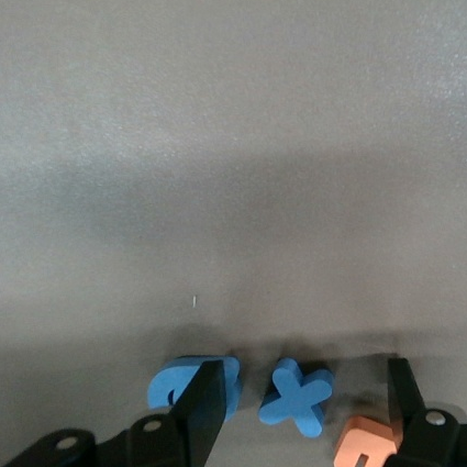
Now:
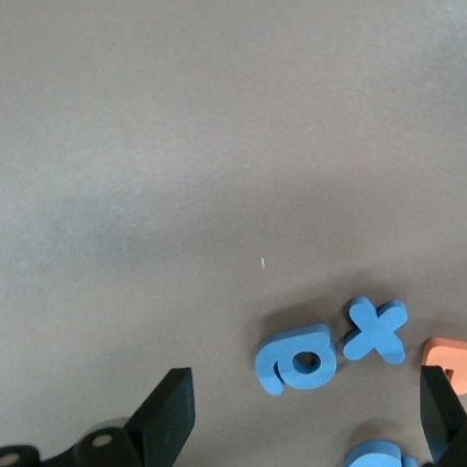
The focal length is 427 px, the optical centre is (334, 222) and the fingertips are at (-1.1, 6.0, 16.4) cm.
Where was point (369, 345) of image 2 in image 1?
[287, 413]
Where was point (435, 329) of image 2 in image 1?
[359, 408]
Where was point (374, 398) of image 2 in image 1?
[285, 466]
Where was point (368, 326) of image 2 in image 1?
[289, 394]
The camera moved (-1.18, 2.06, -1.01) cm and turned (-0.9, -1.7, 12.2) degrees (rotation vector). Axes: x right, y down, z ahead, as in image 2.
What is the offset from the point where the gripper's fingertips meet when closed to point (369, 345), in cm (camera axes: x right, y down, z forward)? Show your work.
Same point in image 1: (287, 413)
Lens distortion: small
Without the rotation = (287, 413) rotated by (0.9, 1.7, -12.2) degrees = (340, 409)
Shift in y = 409 - 345 = 64 px
Pixels from centre = 409 - 222 = 187 px
Depth = (focal length · move down - pixels from centre · move ahead) / shift = (427 · 2.06 - 187 · (-1.01)) / 64 = (879.62 - (-188.87)) / 64 = 1068.49 / 64 = 16.7 cm
Right of the camera = (x - centre x) · depth / focal length = (369 - 334) · 16.7 / 427 = 1.4 cm
Down from the camera = (y - centre y) · depth / focal length = (345 - 222) · 16.7 / 427 = 4.8 cm
From the fingertips = (right, down, depth) - fingertips = (1.4, 4.8, 16.7) - (-1.1, 6.0, 16.4) = (2.5, -1.2, 0.3) cm
Between the fingers? maybe
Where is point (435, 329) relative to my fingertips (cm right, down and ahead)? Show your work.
Same point in image 1: (359, 408)
Lens distortion: small
Without the rotation = (359, 408) rotated by (0.9, 1.7, -12.2) degrees = (409, 390)
Shift in y = 390 - 329 = 61 px
Pixels from centre = 390 - 222 = 168 px
Depth = (focal length · move down - pixels from centre · move ahead) / shift = (427 · 2.06 - 168 · (-1.01)) / 61 = (879.62 - (-169.68)) / 61 = 1049.3 / 61 = 17.2 cm
Right of the camera = (x - centre x) · depth / focal length = (435 - 334) · 17.2 / 427 = 4.1 cm
Down from the camera = (y - centre y) · depth / focal length = (329 - 222) · 17.2 / 427 = 4.3 cm
From the fingertips = (right, down, depth) - fingertips = (4.1, 4.3, 17.2) - (-1.1, 6.0, 16.4) = (5.2, -1.7, 0.8) cm
Between the fingers? no
